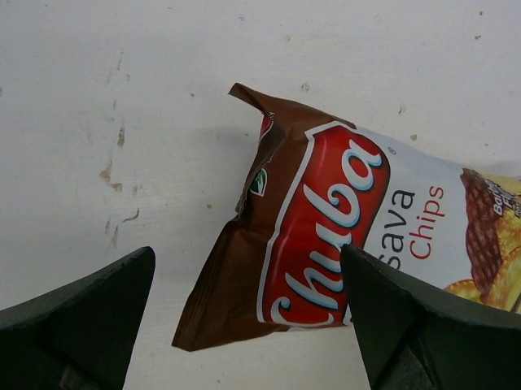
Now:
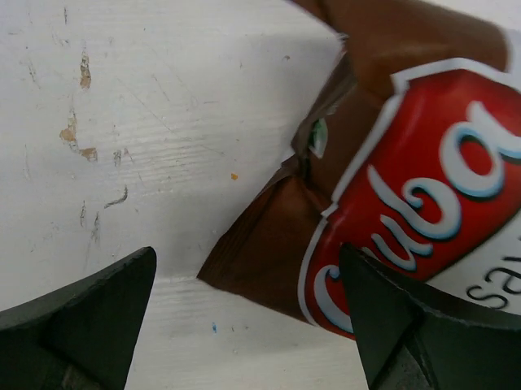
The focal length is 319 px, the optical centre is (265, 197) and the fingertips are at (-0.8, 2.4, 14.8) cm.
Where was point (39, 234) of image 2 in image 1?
[76, 237]
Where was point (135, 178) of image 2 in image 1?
[145, 204]
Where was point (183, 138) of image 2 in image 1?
[178, 180]
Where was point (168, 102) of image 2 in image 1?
[170, 158]
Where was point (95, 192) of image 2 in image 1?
[118, 211]
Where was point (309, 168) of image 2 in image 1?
[252, 210]
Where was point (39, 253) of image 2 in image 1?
[74, 251]
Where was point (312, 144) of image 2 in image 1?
[254, 189]
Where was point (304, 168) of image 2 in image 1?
[246, 213]
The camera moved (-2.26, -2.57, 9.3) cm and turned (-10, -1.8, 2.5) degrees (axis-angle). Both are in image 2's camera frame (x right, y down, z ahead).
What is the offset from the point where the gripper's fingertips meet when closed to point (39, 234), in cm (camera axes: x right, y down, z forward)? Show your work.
Match in image 1: (76, 237)
Lens distortion: small
With the camera's turn undone = (76, 237) rotated by (10, 1.8, -2.5) degrees = (92, 189)
Parallax in x = 92 - 39 = 53 px
Pixels from centre = 92 - 265 = -173 px
Depth = (focal length · move right - pixels from centre · move ahead) / parallax = (319 · (-2.26) - (-173) · 9.3) / 53 = (-720.94 - (-1608.9)) / 53 = 887.96 / 53 = 16.8 cm
Right of the camera ≈ -12.1 cm
Down from the camera ≈ 2.0 cm
Offset = (right, down, depth) - fingertips = (-12.1, 2.0, 16.8) - (-0.8, 2.4, 14.8) = (-11.3, -0.4, 2.0) cm
Would the fingertips close on that exact spot? no
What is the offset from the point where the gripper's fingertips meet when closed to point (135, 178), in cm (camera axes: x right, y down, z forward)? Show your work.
Match in image 1: (145, 204)
Lens distortion: small
With the camera's turn undone = (145, 204) rotated by (10, 1.8, -2.5) degrees = (154, 153)
Parallax in y = 153 - 178 = -25 px
Pixels from centre = 153 - 197 = -44 px
Depth = (focal length · move down - pixels from centre · move ahead) / parallax = (319 · (-2.57) - (-44) · 9.3) / (-25) = (-819.83 - (-409.2)) / (-25) = -410.63 / (-25) = 16.4 cm
Right of the camera = (x - centre x) · depth / focal length = (135 - 265) · 16.4 / 319 = -6.7 cm
Down from the camera = (y - centre y) · depth / focal length = (178 - 197) · 16.4 / 319 = -1.0 cm
Offset = (right, down, depth) - fingertips = (-6.7, -1.0, 16.4) - (-0.8, 2.4, 14.8) = (-5.9, -3.4, 1.6) cm
Would the fingertips close on that exact spot? no
